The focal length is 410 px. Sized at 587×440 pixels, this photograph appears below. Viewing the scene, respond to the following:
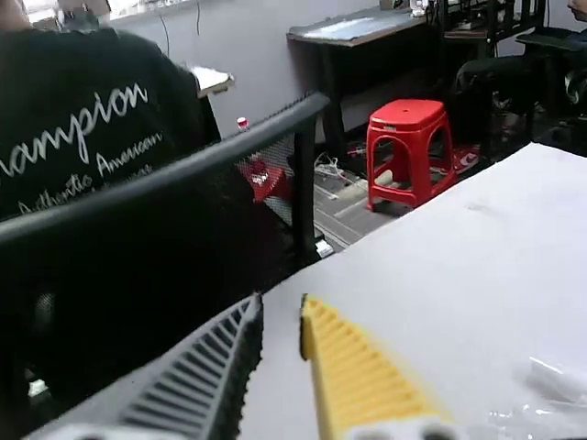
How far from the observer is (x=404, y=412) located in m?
0.08

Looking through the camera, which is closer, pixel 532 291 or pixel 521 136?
pixel 532 291

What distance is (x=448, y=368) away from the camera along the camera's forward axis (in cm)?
35.5

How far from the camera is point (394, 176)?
1.90 metres

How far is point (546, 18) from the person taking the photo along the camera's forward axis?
1.67m

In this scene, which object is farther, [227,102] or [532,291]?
[227,102]

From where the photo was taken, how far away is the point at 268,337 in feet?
1.39

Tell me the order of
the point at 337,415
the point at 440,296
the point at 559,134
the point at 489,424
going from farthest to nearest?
the point at 559,134 → the point at 440,296 → the point at 489,424 → the point at 337,415

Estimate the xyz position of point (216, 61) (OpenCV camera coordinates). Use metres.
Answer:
(-0.403, -0.829, 2.155)

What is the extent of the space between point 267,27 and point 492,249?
2076 mm

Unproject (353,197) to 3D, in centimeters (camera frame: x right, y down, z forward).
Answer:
(28.5, -11.6, 199.9)

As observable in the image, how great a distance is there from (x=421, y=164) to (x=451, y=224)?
122.6cm

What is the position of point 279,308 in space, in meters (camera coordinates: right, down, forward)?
(-0.017, 0.095, 0.453)

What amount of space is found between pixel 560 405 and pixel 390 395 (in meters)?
0.30

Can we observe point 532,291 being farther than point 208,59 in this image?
No

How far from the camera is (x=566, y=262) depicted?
16.44 inches

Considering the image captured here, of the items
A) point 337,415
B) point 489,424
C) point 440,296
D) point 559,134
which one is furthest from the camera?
point 559,134

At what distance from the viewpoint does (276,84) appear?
2.36m

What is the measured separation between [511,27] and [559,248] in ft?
5.20

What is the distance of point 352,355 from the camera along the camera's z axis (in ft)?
0.32

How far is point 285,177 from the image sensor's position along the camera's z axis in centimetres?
59.5

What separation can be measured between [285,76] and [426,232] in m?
2.05

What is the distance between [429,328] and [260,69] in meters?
2.13
